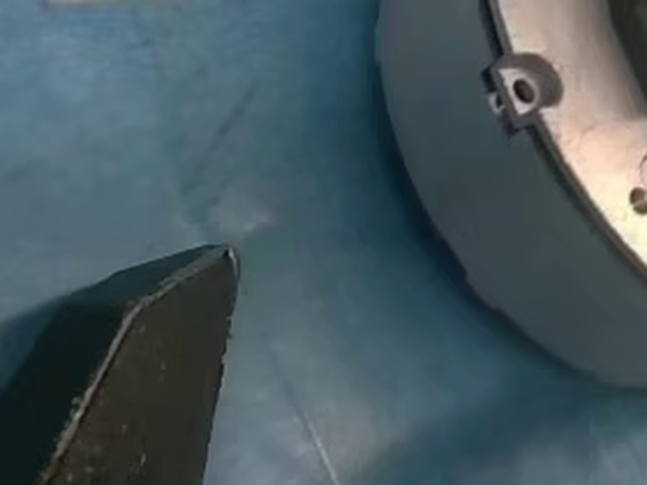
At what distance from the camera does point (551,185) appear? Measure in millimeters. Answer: Depth: 99 mm.
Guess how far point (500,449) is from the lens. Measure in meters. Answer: Somewhere near 0.121 m.
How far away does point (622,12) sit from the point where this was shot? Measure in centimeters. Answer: Around 10.6 cm.
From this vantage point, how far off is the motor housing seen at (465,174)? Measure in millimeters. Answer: Maybe 109 mm.
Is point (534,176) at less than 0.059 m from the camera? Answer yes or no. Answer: No
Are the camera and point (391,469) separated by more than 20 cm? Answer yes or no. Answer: No
